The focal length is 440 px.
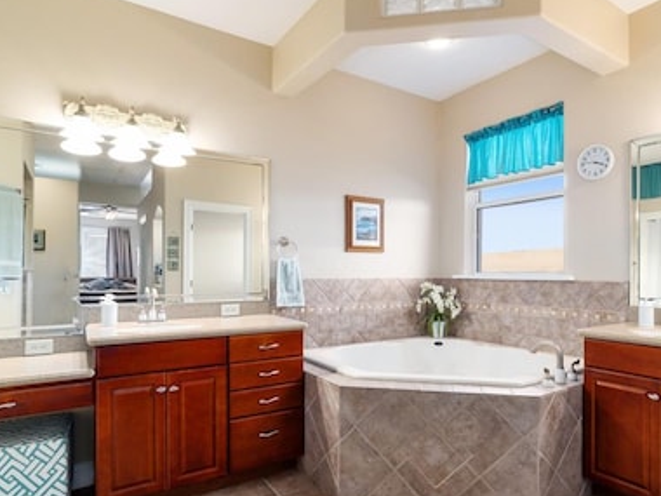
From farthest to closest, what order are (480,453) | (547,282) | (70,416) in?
(547,282) → (70,416) → (480,453)

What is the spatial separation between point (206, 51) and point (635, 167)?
281 centimetres

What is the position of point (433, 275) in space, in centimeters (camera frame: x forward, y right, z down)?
(385, 95, 26)

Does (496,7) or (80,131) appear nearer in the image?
(496,7)

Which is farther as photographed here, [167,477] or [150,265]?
[150,265]

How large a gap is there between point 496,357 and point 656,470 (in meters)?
1.27

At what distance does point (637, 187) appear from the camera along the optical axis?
255 cm

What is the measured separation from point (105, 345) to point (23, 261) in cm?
76

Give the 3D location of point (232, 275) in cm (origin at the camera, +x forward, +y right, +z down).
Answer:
(305, -65, 20)

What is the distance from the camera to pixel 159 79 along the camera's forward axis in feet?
9.44

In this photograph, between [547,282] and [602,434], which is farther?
[547,282]

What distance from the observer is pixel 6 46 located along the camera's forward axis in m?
2.52

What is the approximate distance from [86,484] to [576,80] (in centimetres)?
392

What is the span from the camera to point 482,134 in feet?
11.7

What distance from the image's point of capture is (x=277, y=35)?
307cm

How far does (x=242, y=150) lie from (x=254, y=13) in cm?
83

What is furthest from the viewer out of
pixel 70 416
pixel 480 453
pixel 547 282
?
pixel 547 282

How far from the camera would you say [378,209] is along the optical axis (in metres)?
3.63

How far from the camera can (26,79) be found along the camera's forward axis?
2564 millimetres

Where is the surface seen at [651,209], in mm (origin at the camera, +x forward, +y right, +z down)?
(2487, 1941, -226)

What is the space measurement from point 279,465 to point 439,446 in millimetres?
1053

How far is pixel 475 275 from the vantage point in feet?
11.8

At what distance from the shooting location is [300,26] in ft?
9.38
